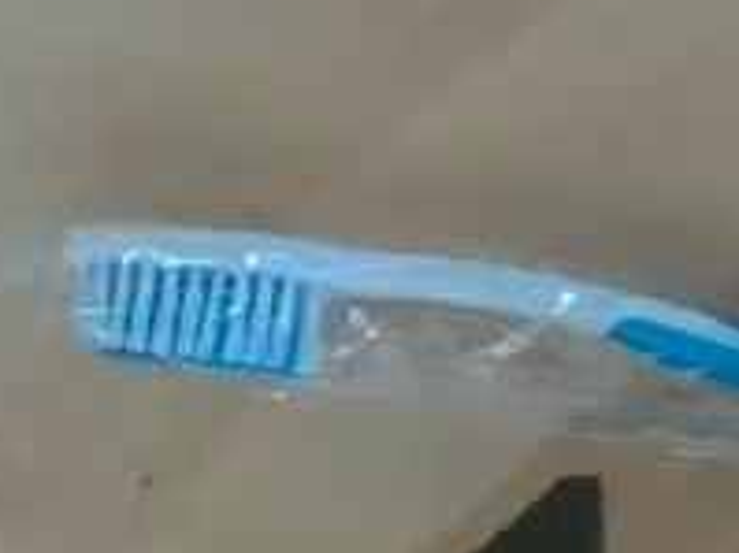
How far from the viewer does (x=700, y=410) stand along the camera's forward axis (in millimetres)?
163

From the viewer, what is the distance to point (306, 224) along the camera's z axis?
0.527 ft

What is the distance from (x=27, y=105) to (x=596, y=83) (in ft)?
0.229

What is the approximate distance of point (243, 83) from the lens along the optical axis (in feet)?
0.510

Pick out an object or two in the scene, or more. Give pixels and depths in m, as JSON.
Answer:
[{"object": "wrapped blue-and-white toothbrush", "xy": [703, 369], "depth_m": 0.152}]

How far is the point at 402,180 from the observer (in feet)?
0.516

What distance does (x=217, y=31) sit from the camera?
6.05 inches

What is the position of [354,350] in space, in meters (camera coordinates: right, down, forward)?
(-0.001, 0.010, 0.160)

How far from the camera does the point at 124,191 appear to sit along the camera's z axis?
16.1 centimetres

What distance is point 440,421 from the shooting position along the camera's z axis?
16.7cm

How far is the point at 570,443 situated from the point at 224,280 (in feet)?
0.177

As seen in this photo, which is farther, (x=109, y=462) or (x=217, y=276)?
(x=109, y=462)

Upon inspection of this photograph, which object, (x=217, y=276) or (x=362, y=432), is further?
(x=362, y=432)

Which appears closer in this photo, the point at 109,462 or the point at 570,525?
the point at 570,525

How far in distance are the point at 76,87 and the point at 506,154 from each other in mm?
53

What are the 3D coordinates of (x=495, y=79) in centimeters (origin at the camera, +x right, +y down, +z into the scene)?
(1.6, -2.5, 15.2)

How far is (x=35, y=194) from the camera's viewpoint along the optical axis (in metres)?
0.162

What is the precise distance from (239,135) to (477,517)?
0.062 meters
